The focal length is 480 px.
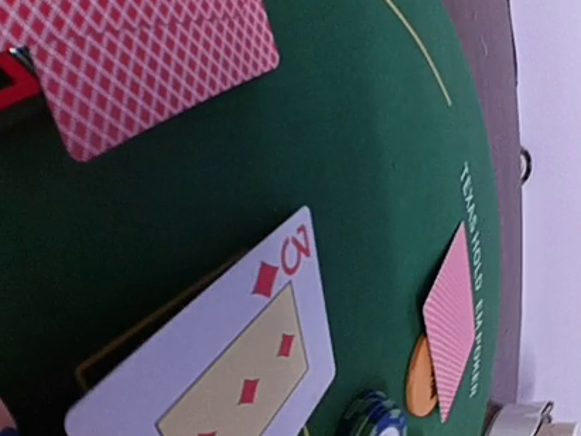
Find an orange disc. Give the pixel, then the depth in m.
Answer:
(419, 380), 0.207 m

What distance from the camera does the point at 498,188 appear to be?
0.31 m

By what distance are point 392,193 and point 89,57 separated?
0.13 meters

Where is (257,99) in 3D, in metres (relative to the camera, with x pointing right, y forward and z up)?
(-0.008, 0.119, 0.030)

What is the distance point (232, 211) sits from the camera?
0.380 feet

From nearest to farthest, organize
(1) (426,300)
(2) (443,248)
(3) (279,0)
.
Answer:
(3) (279,0), (1) (426,300), (2) (443,248)

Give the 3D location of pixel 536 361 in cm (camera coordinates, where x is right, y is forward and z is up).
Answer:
(26.8, 46.4, -16.0)

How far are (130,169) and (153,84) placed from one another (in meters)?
0.02

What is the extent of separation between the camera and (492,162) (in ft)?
0.92

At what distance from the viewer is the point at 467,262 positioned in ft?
0.84

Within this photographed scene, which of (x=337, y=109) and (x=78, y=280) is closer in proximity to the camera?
(x=78, y=280)

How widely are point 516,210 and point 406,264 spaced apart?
214mm

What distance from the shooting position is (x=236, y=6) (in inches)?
4.05

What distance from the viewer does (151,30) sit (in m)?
0.08

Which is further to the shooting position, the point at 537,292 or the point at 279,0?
the point at 537,292

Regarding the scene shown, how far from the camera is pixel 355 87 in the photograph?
0.505ft

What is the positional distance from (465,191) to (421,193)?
0.06 metres

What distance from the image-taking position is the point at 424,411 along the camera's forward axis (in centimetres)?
21.9
